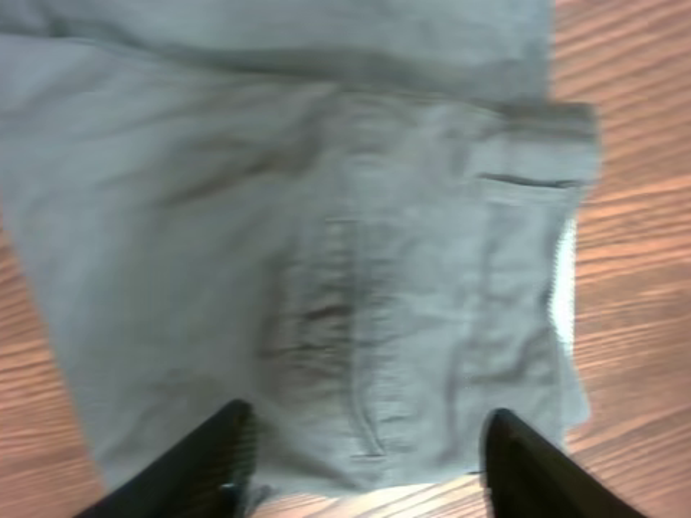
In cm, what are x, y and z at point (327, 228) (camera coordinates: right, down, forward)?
(-0.9, -1.7, 25.7)

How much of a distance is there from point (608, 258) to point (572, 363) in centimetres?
7.2

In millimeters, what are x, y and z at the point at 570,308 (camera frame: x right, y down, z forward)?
(140, 31, 281)

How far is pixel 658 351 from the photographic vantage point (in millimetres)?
295

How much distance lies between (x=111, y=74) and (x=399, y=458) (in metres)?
0.27

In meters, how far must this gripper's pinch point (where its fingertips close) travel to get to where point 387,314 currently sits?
0.18

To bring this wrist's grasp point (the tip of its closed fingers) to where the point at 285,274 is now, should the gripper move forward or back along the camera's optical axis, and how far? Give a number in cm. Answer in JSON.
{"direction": "forward", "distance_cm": 16.9}

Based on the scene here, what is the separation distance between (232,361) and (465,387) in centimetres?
14.3

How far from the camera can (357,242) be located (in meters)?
0.26

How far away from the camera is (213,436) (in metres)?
0.08

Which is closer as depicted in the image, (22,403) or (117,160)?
(117,160)

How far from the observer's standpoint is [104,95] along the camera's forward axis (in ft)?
0.76

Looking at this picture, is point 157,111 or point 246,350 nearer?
point 157,111

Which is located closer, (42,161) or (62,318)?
(42,161)

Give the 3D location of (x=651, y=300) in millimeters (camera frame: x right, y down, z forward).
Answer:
(193, 26, 282)

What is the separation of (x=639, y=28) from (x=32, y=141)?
1.019ft

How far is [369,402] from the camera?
0.28 m

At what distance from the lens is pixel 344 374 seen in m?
0.28

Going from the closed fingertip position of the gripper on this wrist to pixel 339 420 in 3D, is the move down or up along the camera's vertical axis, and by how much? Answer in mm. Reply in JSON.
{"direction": "down", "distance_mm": 64}

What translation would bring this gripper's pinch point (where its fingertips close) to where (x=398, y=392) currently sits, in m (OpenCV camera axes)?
(0.027, 0.047, 0.188)

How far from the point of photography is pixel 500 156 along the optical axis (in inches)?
9.66

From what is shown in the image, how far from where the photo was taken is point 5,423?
28.7 centimetres

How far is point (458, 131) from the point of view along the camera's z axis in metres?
0.24

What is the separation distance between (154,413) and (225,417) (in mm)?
233

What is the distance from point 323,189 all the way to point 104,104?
0.11 m
